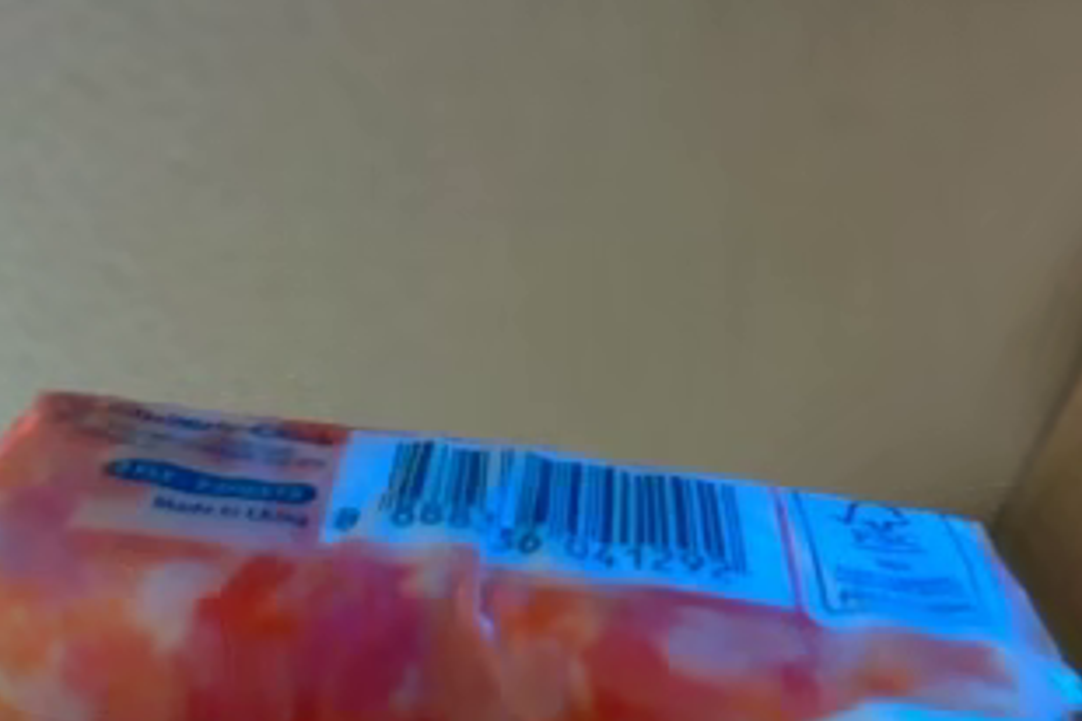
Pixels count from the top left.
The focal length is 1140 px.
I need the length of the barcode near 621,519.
About 15 mm.
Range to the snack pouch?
64 mm.
